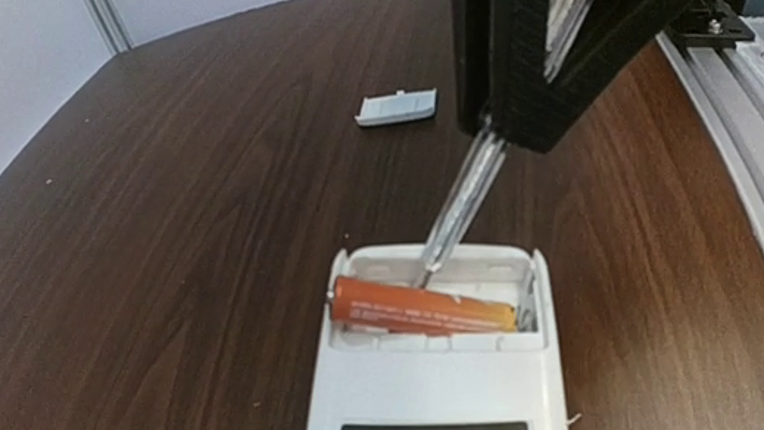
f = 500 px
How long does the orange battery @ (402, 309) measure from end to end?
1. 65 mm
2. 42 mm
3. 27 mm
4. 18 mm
2
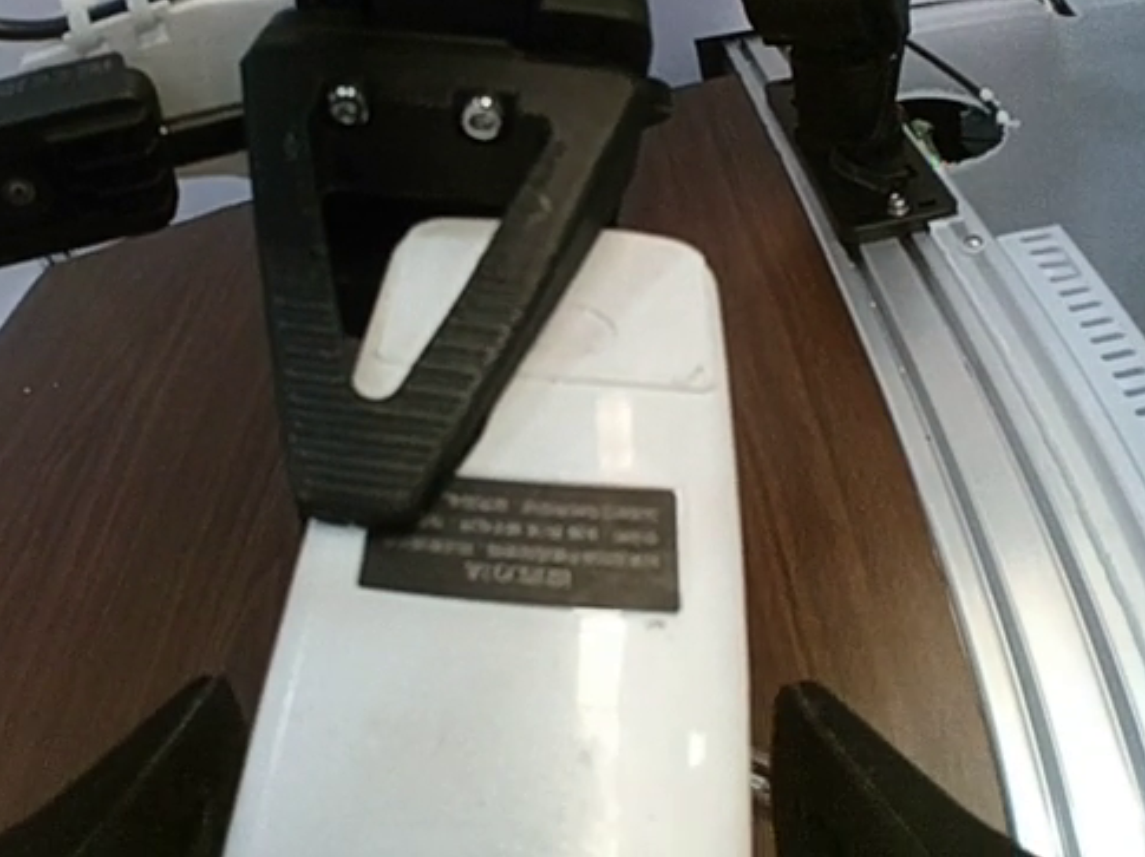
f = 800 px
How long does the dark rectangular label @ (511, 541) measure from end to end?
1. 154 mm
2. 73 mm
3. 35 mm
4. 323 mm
3
